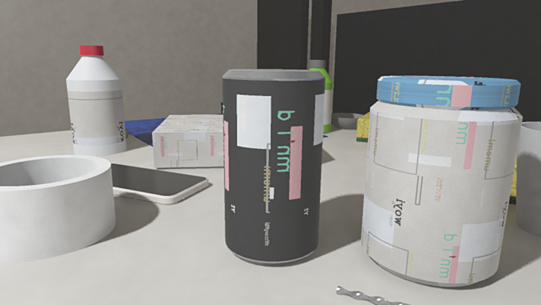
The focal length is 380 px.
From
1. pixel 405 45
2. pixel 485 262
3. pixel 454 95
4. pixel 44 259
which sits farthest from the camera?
pixel 405 45

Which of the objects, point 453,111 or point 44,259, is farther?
point 44,259

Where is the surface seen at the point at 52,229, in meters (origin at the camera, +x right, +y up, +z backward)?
(-0.142, -0.050, -0.250)

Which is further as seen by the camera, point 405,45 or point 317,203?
point 405,45

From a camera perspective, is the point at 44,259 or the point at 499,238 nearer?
the point at 499,238

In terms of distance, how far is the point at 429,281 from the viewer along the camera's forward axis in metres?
0.22

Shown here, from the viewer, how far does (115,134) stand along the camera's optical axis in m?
0.53

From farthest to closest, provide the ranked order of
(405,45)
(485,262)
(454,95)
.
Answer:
1. (405,45)
2. (485,262)
3. (454,95)

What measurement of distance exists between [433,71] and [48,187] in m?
0.87

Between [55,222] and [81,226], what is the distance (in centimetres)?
1.7

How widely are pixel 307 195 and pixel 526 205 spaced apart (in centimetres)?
18.4

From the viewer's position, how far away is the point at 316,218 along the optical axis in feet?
0.83

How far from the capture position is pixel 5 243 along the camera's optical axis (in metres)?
0.24

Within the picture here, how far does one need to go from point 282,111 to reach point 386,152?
0.07 m

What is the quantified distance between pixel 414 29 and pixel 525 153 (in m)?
0.72

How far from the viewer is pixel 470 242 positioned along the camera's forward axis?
21.3cm

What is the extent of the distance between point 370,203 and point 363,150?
0.34 metres

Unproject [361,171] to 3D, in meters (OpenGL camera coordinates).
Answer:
(0.109, -0.023, -0.462)

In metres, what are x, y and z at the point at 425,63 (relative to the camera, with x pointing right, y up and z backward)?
(0.369, 0.211, -0.914)

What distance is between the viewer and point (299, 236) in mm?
243

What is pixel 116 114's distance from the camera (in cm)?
52.8

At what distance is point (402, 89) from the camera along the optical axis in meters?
0.21

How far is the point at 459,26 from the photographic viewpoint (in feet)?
2.76
